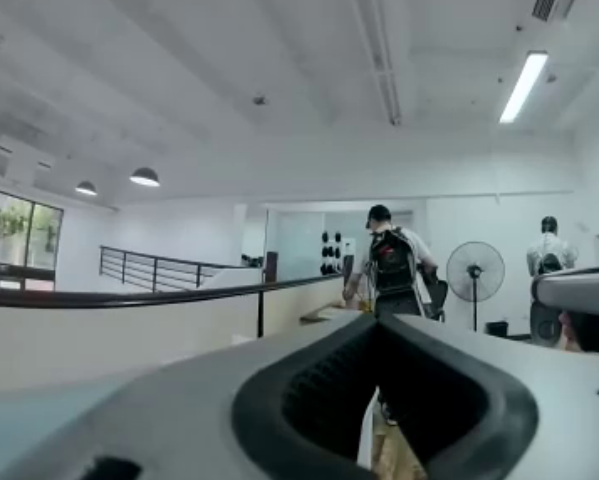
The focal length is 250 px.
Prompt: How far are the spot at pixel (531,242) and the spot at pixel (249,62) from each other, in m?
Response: 4.787

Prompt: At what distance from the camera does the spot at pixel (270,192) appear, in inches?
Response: 179.8

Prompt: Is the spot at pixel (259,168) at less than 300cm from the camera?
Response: no

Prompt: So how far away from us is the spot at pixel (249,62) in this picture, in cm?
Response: 300.2

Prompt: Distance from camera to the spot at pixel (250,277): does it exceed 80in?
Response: yes

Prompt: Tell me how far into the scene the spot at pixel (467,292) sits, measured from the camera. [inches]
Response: 112.3

